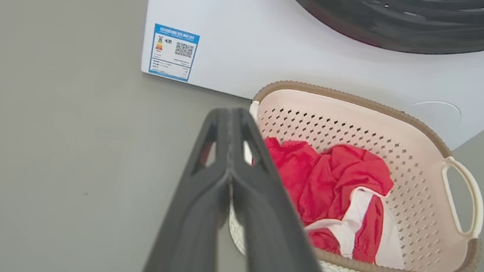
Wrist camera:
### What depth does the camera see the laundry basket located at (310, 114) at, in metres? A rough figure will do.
The distance between the lens and the laundry basket located at (310, 114) is 0.60 m.

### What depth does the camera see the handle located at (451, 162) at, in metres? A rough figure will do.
The distance between the lens and the handle located at (451, 162) is 0.52 m.

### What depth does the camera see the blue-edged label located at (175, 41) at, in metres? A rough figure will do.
The distance between the lens and the blue-edged label located at (175, 41) is 0.62 m.

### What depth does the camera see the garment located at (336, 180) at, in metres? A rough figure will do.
The distance between the lens and the garment located at (336, 180) is 0.56 m.

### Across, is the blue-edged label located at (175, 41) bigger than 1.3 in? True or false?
true

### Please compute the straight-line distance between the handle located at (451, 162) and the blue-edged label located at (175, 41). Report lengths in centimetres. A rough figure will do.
A string stretched from the handle located at (451, 162) to the blue-edged label located at (175, 41) would measure 47 cm.

